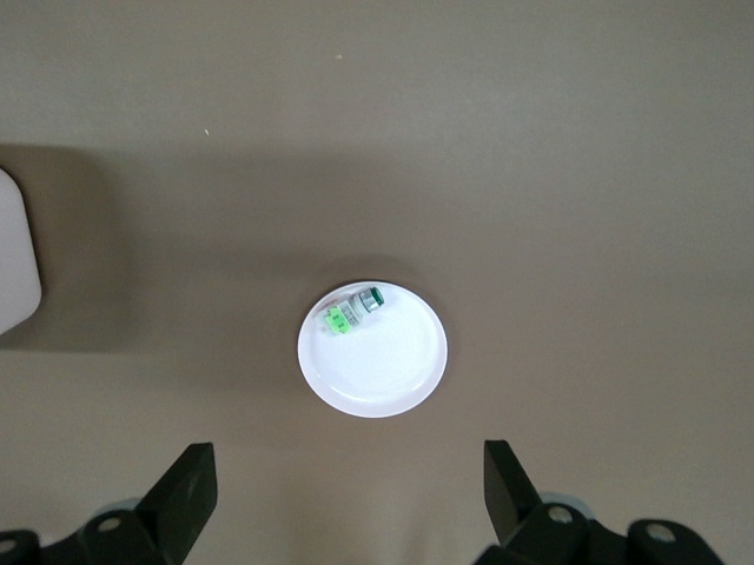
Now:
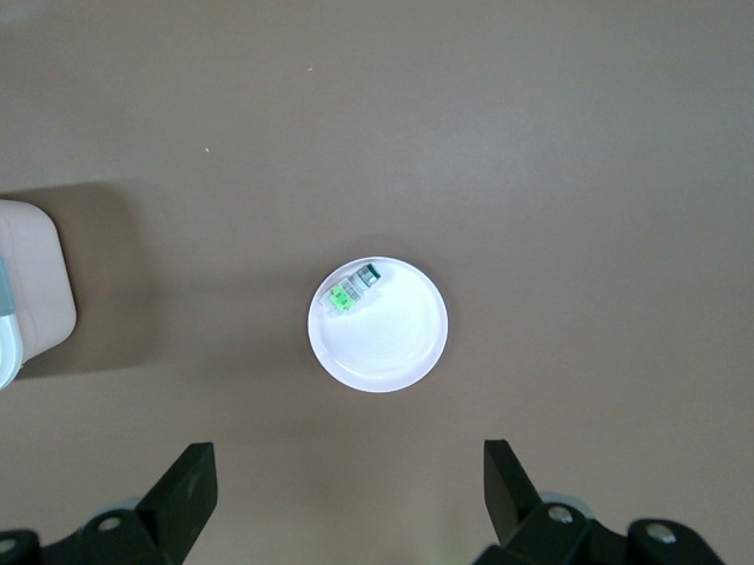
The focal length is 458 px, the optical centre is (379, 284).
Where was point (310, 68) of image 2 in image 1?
[339, 55]
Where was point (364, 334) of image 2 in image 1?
[357, 356]
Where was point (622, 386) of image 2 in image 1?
[610, 441]
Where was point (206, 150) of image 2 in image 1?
[206, 131]
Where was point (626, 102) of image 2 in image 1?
[686, 156]
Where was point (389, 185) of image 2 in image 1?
[409, 204]
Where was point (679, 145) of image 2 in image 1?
[730, 211]
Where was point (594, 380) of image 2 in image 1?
[583, 432]
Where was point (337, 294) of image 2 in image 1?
[334, 316]
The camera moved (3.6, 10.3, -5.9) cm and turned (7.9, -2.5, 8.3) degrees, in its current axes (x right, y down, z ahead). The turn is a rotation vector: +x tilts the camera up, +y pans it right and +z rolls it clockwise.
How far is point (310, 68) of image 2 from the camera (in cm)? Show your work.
Same point in image 1: (339, 55)
Lens distortion: small
Corrected for the turn = (339, 55) rotated by (-7.9, 2.5, -8.3) degrees = (334, 136)
Disparity in y = 136 - 68 = 68 px
Pixels from centre = 136 - 284 = -148 px
Depth = (focal length * move down - pixels from centre * move ahead) / disparity = (458 * 10.3 - (-148) * (-5.9)) / 68 = (4717.4 - 873.2) / 68 = 3844.2 / 68 = 56.5 cm
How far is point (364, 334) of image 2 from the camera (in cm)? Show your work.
Same point in image 1: (357, 356)
Lens distortion: small
Corrected for the turn = (357, 356) rotated by (-7.9, 2.5, -8.3) degrees = (392, 423)
Disparity in y = 423 - 334 = 89 px
Pixels from centre = 423 - 284 = 139 px
Depth = (focal length * move down - pixels from centre * move ahead) / disparity = (458 * 10.3 - 139 * (-5.9)) / 89 = (4717.4 - (-820.1)) / 89 = 5537.5 / 89 = 62.2 cm
